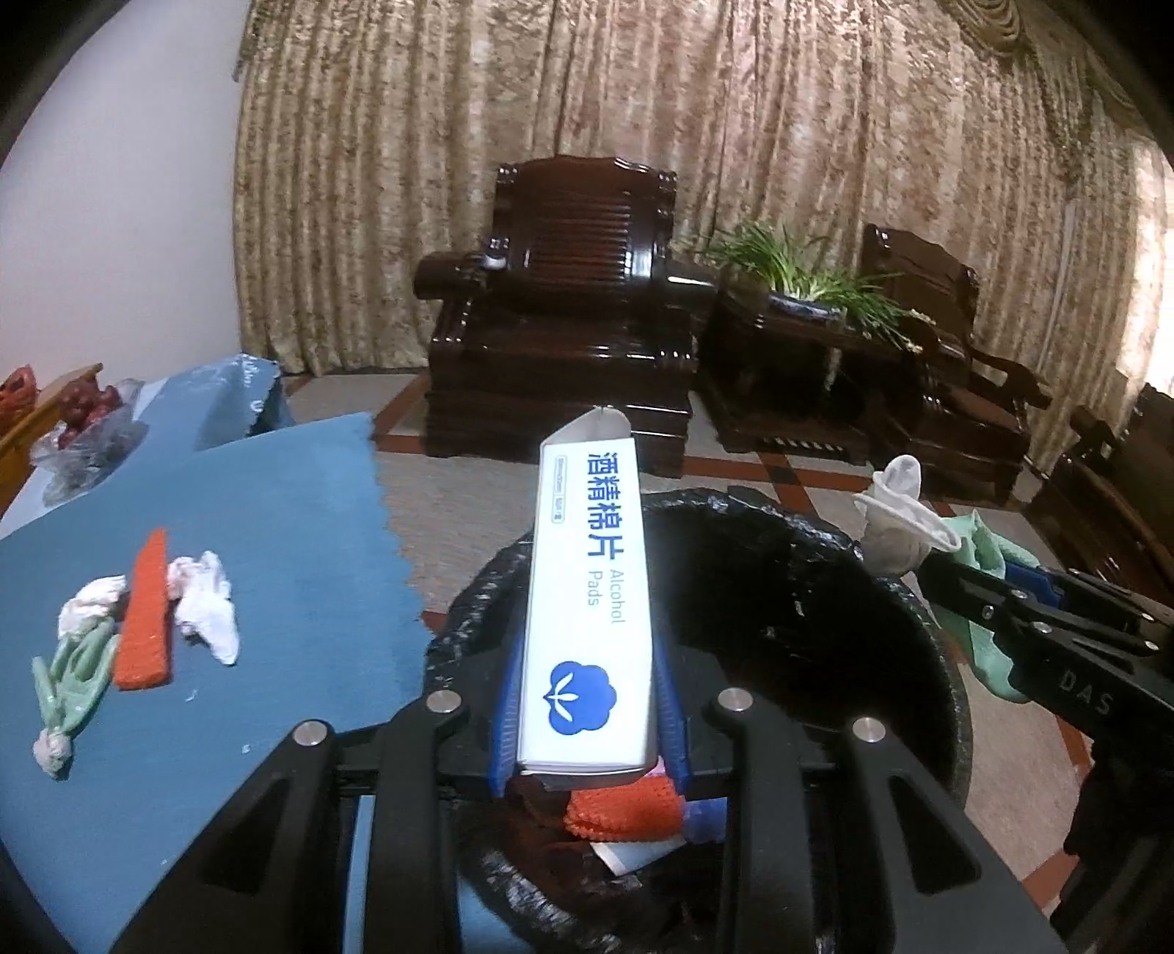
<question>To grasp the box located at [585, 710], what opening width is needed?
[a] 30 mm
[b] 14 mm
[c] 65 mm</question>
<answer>a</answer>
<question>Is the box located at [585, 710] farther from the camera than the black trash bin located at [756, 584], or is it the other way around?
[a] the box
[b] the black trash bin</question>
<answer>b</answer>
